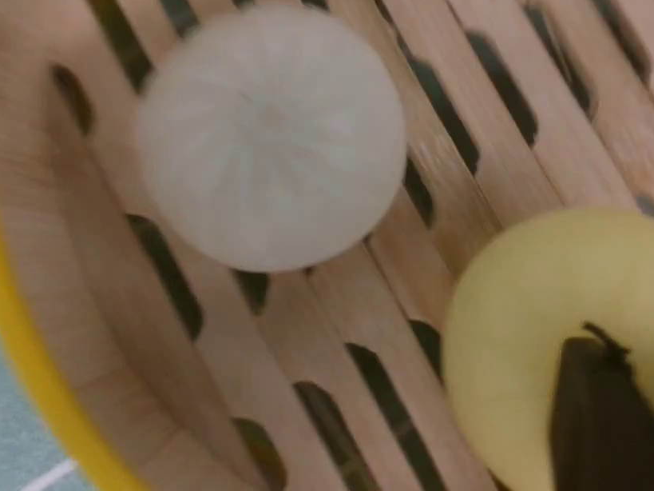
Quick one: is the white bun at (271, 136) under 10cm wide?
Yes.

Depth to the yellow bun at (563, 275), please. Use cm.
Depth: 12.4cm.

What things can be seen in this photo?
A white bun, a yellow bun, a slatted wooden basket with a yellow rim, and a dark gripper finger or tool tip at the lower right.

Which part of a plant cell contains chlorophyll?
The chloroplast

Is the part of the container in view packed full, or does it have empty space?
It has plenty of empty space.

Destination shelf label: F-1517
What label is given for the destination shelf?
F-1517

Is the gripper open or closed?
Can't tell from this view

